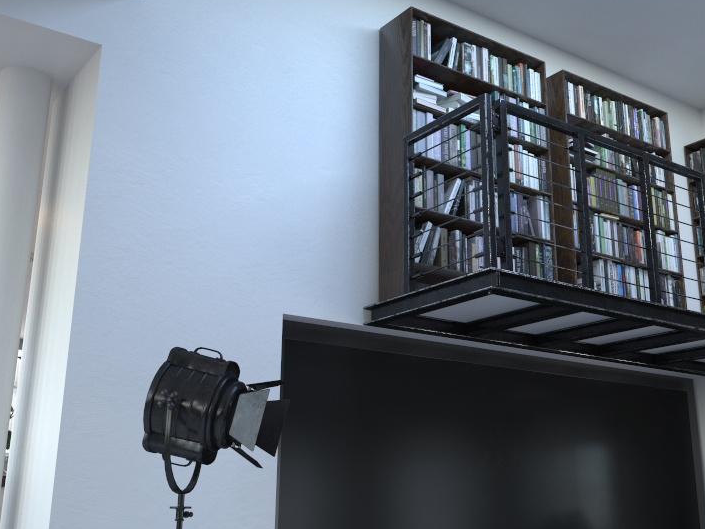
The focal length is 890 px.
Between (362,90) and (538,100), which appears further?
(538,100)

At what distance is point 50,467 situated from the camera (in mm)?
3556

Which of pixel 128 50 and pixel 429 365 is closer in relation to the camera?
pixel 128 50

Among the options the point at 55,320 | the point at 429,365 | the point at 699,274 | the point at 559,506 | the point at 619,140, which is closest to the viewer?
the point at 55,320

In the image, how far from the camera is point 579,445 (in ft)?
17.5

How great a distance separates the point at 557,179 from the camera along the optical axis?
5.28 meters

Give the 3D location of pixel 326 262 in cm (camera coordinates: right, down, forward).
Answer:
(-13, -1, 444)

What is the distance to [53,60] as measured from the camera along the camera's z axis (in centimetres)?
415

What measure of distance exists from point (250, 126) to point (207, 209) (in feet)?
1.68

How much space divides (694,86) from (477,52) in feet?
7.29

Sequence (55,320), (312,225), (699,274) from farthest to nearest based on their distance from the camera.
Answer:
(699,274) > (312,225) > (55,320)

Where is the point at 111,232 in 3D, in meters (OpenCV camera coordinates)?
(-1.03, -0.14, 3.84)

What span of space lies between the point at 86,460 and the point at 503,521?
236cm

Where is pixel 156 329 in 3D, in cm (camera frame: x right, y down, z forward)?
(-84, 28, 386)

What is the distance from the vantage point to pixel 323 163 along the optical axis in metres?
4.56

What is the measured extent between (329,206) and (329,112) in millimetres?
523

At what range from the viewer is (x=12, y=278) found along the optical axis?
397 centimetres

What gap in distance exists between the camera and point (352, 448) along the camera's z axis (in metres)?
4.42

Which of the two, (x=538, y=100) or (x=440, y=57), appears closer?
(x=440, y=57)

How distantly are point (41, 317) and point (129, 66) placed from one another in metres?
1.20

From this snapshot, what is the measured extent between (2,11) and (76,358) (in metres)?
1.50

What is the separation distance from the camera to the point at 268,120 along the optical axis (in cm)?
442

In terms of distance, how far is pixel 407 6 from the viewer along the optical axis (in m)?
5.16
